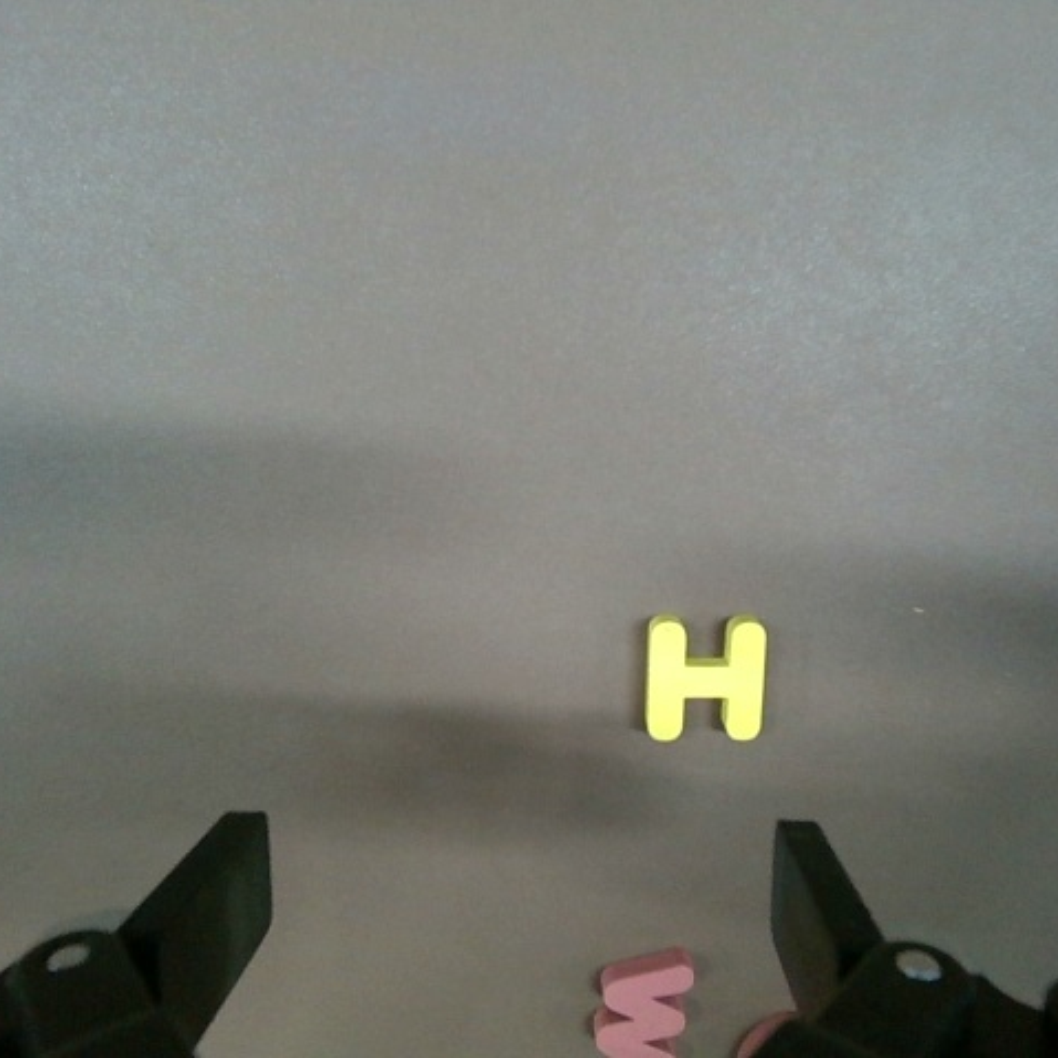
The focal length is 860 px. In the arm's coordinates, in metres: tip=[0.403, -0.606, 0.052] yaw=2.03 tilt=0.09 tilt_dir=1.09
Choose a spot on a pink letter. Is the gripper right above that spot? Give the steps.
Pink letter: pixel (643, 1008)
Where the gripper would land: (525, 738)
Error right in the picture: about 0.029 m
Error up in the picture: about -0.078 m
Picture right, in the arm's axes = (cos(yaw), sin(yaw)) = (cos(2.03), sin(2.03)) = (-0.443, 0.896)
Picture up, in the arm's axes = (-sin(yaw), cos(yaw)) = (-0.896, -0.443)
Move = error right * picture right + error up * picture up = 0.029 * (-0.443, 0.896) + (-0.078) * (-0.896, -0.443) = (0.057, 0.061) m
New position = tip + move = (0.403, -0.606) + (0.057, 0.061) = (0.460, -0.545) m
Distance to move = sqrt(0.057^2 + 0.061^2) = 0.083 m
Lined up (within 0.02 m)? 0.083 >= 0.02, so no
